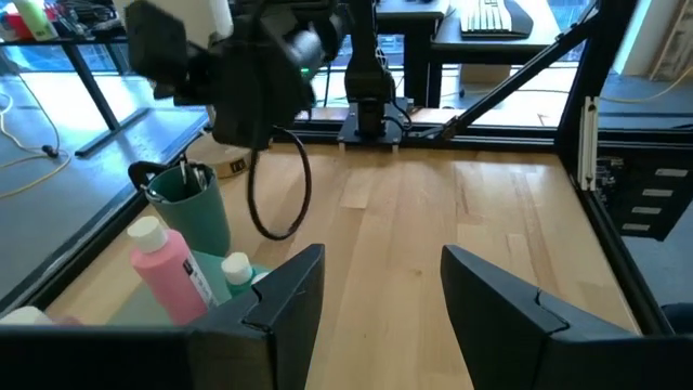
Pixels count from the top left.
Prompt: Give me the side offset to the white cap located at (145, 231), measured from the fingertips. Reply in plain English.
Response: It comes to 19.3 cm left.

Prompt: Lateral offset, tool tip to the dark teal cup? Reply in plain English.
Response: Approximately 20.4 cm left.

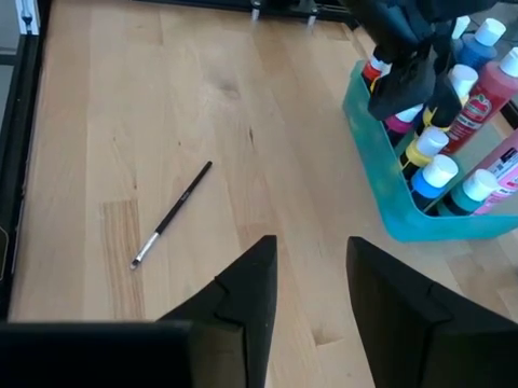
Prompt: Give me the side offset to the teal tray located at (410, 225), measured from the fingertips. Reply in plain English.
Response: It comes to 12.6 cm right.

